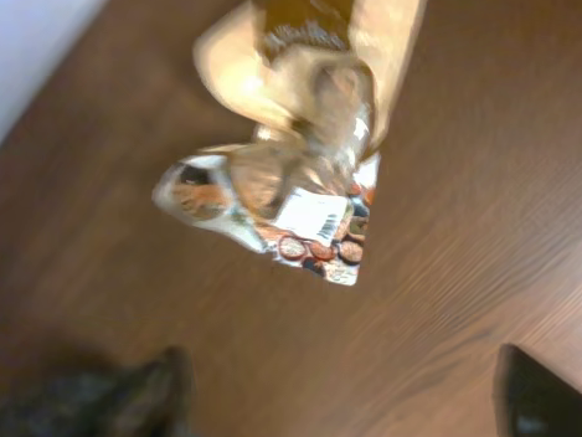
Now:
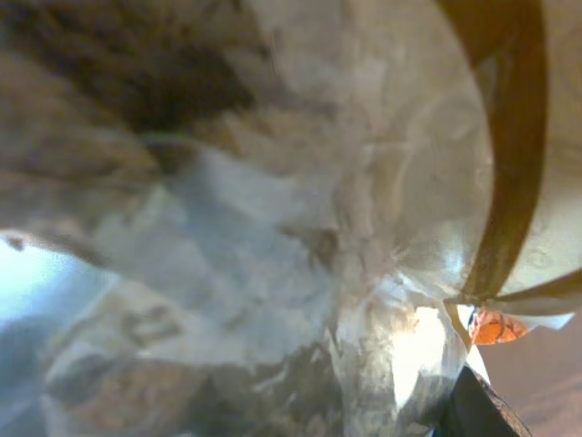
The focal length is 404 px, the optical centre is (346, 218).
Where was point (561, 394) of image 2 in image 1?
[458, 344]
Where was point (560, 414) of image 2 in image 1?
[458, 365]
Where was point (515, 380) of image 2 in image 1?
[407, 337]
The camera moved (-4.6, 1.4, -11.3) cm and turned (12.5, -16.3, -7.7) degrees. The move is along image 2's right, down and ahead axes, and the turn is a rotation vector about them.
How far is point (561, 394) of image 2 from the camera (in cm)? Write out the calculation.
Same point in image 1: (458, 344)
Lens distortion: small
Corrected for the turn = (458, 344) rotated by (-12.5, 16.3, 7.7) degrees = (588, 503)
Disparity in y = 503 − 394 = 109 px
Pixels from centre = 503 − 218 = 285 px
Depth = (focal length × move down − pixels from centre × move ahead) ÷ disparity = (404 × 1.4 − 285 × (-11.3)) ÷ 109 = (565.6 − (-3220.5)) ÷ 109 = 3786.1 ÷ 109 = 34.7 cm
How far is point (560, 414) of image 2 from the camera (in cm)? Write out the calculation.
Same point in image 1: (458, 365)
Lens distortion: small
Corrected for the turn = (458, 365) rotated by (-12.5, 16.3, 7.7) degrees = (587, 533)
Disparity in y = 533 − 414 = 119 px
Pixels from centre = 533 − 218 = 315 px
Depth = (focal length × move down − pixels from centre × move ahead) ÷ disparity = (404 × 1.4 − 315 × (-11.3)) ÷ 119 = (565.6 − (-3559.5)) ÷ 119 = 4125.1 ÷ 119 = 34.7 cm
